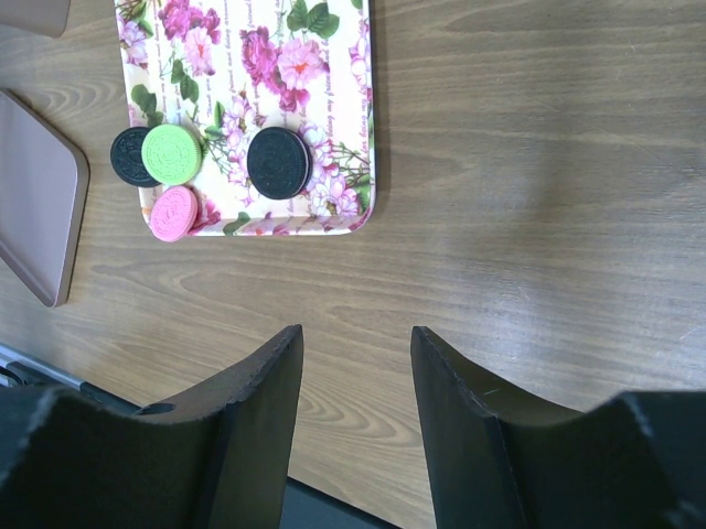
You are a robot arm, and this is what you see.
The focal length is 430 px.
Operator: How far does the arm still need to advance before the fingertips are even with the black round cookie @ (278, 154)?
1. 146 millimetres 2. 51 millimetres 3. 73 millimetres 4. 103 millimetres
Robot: 1. 146 millimetres
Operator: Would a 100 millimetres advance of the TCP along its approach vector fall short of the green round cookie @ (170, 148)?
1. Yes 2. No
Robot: 1. Yes
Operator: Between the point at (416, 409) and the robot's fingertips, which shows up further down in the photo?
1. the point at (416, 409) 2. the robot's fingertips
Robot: 1. the point at (416, 409)
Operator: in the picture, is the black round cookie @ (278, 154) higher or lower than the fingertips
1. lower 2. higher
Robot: 2. higher
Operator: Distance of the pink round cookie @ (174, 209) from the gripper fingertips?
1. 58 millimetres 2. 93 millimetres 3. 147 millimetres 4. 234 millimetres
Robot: 4. 234 millimetres
